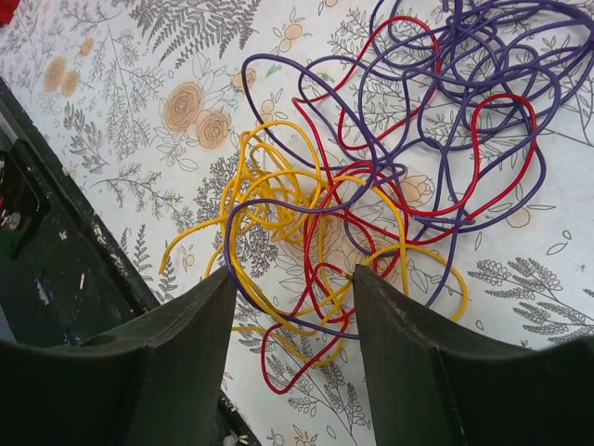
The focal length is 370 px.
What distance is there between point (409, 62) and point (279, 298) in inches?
5.67

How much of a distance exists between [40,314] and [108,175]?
137 millimetres

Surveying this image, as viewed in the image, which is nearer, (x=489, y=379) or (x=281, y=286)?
(x=489, y=379)

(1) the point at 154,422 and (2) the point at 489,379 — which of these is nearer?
(2) the point at 489,379

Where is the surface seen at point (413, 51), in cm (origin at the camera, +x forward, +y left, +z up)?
(19.0, -6.1, 9.2)

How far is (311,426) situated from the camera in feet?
0.59

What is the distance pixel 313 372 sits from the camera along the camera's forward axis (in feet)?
0.61

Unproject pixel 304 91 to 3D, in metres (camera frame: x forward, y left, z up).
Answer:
(0.219, -0.005, 0.081)

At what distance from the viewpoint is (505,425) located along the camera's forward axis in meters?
0.05

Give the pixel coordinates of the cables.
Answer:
[372, 186]

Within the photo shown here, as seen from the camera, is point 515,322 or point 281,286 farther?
point 281,286

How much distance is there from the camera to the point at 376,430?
10.7cm

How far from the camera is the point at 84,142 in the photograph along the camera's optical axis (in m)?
0.33

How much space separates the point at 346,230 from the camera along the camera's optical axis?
186 millimetres

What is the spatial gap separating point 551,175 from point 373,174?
2.91 inches

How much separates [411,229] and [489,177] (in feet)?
0.14

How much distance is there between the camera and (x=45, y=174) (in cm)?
36.3

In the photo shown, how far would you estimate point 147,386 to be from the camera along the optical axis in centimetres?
6.2
